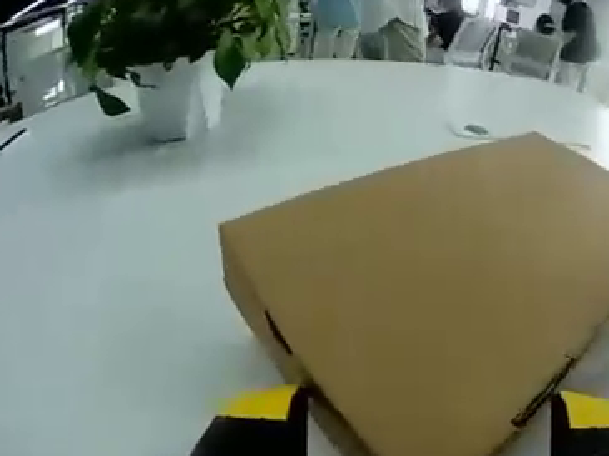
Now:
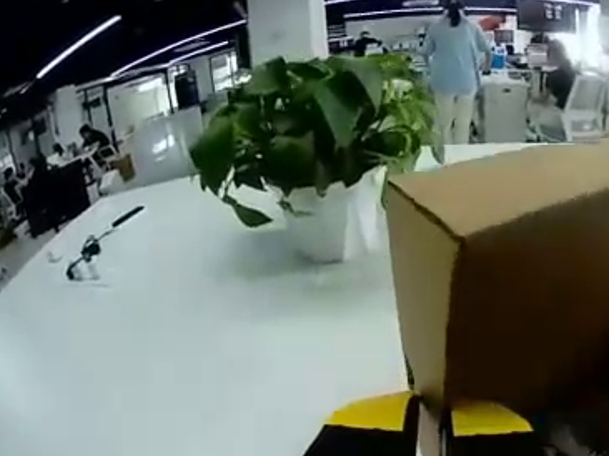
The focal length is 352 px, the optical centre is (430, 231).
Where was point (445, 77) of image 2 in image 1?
[331, 12]
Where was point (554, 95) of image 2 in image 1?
[440, 36]
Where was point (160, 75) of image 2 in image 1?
[58, 16]
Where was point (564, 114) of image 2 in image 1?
[447, 54]
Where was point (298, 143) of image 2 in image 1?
[151, 19]
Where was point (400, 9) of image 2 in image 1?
out of view
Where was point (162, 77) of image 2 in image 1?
[59, 18]
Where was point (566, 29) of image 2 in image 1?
out of view
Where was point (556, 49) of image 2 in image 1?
out of view
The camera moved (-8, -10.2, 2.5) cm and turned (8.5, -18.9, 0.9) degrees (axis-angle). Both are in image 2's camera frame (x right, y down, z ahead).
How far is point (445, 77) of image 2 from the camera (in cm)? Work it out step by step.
Match in image 1: (331, 12)
Lens distortion: too large to triangulate
Depth by eye ≈ 243.4 cm
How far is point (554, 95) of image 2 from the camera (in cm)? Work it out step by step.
Match in image 1: (440, 36)
Lens distortion: too large to triangulate
Depth by eye ≈ 246.9 cm
